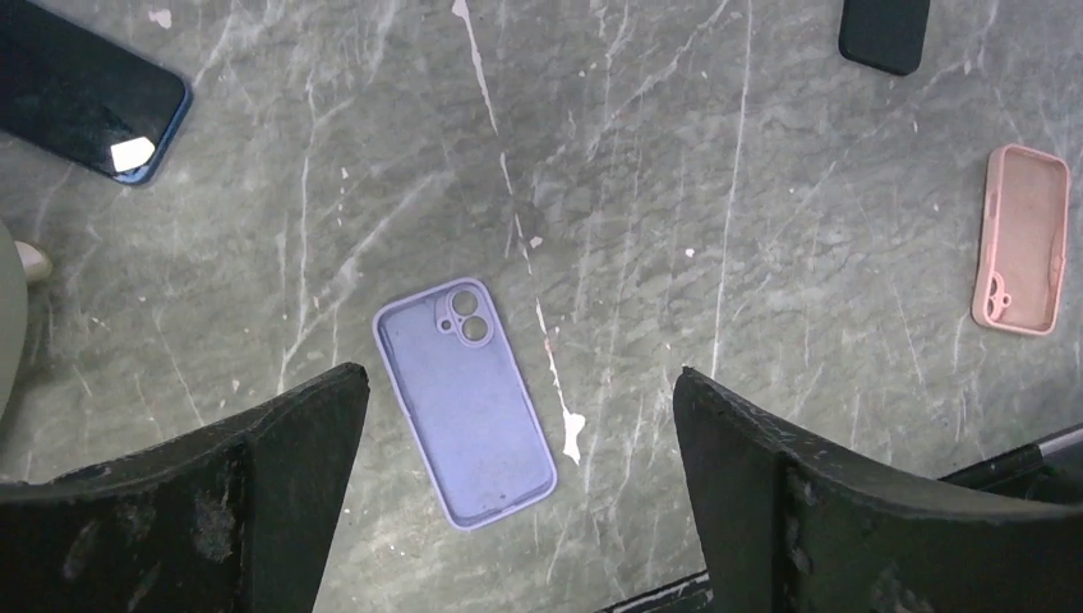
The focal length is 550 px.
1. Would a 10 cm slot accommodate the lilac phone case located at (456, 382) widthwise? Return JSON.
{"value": true}
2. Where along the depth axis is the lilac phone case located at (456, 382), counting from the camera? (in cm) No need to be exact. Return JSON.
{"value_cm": 36}
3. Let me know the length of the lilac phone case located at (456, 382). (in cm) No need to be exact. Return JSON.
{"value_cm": 15}
